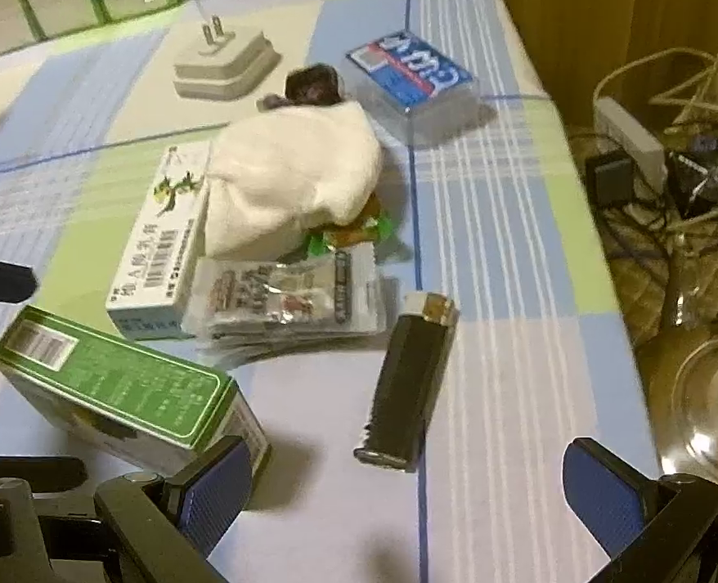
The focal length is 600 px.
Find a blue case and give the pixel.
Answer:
(413, 78)

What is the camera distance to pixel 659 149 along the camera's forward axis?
66.4 centimetres

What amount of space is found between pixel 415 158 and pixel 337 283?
12.0 cm

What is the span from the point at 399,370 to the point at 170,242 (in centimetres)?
13.5

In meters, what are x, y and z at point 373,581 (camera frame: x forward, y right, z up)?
(0.208, 0.004, -0.107)

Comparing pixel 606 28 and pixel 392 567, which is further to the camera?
pixel 606 28

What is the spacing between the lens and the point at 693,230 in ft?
2.275

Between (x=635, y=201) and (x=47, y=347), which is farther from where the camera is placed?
(x=635, y=201)

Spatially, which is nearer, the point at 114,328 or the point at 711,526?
the point at 711,526

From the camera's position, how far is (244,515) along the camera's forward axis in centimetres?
23.2

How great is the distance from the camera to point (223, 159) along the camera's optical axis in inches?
11.60

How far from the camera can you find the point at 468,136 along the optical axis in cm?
36.1

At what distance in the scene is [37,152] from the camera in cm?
42.8

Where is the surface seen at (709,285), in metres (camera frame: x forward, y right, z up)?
(0.652, 0.420, 0.008)

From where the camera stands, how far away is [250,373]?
275 mm

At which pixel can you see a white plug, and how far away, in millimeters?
(225, 57), 407 millimeters

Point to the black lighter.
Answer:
(409,381)

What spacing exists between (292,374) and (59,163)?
0.275m

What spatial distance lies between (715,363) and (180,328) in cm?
36.9

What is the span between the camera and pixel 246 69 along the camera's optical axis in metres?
0.416
